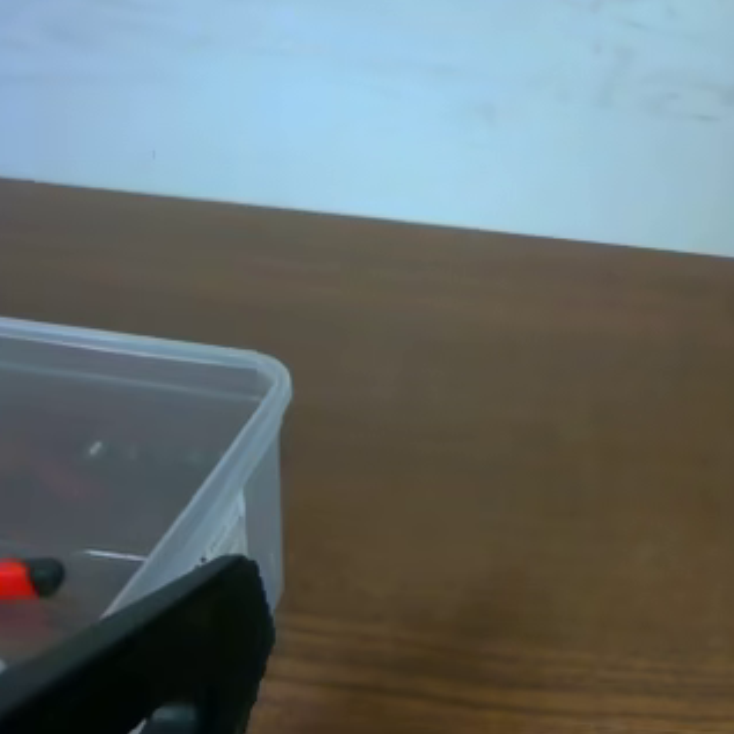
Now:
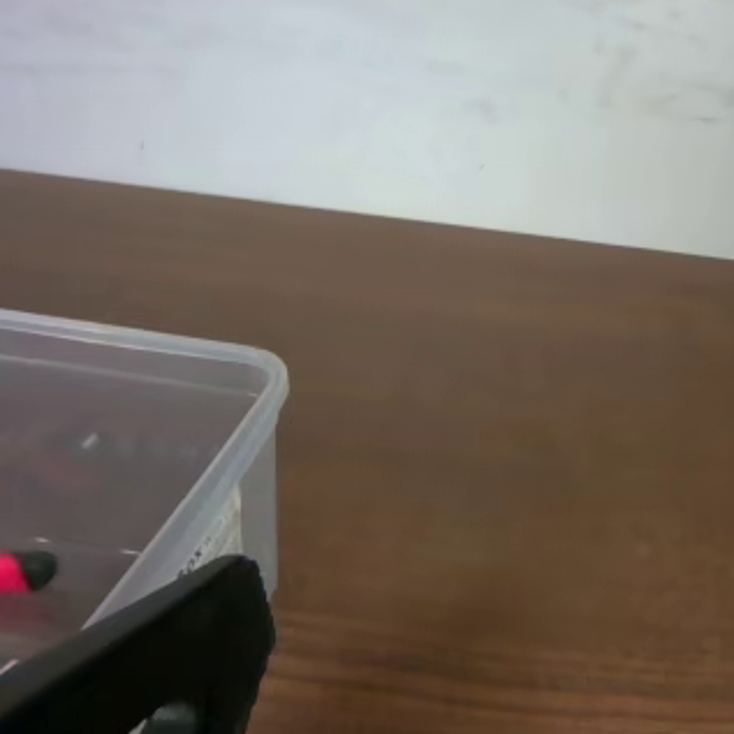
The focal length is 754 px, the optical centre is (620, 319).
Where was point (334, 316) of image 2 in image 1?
[338, 320]
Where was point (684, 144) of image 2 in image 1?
[684, 143]
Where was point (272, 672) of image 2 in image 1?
[276, 675]
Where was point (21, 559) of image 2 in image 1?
[29, 566]
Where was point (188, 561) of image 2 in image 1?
[193, 566]
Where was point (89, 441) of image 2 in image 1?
[94, 448]
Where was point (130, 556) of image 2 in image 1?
[136, 562]
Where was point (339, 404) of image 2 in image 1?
[343, 408]
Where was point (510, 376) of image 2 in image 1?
[514, 377]
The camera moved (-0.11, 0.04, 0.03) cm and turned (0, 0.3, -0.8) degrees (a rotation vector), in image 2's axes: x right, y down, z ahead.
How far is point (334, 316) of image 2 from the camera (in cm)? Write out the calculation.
In image 1: (338, 320)
Lens distortion: small
With the camera's turn undone = (338, 320) rotated by (0, -0.3, 0.8) degrees = (334, 316)
Parallax in x = 334 - 334 = 0 px, too small to triangulate
Depth by eye ≈ 47.2 cm
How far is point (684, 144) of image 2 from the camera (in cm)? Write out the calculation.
In image 1: (684, 143)
Lens distortion: small
With the camera's turn undone = (684, 143) rotated by (0, -0.3, 0.8) degrees = (682, 144)
Parallax in x = 682 - 684 = -2 px, too small to triangulate
Depth by eye ≈ 59.2 cm
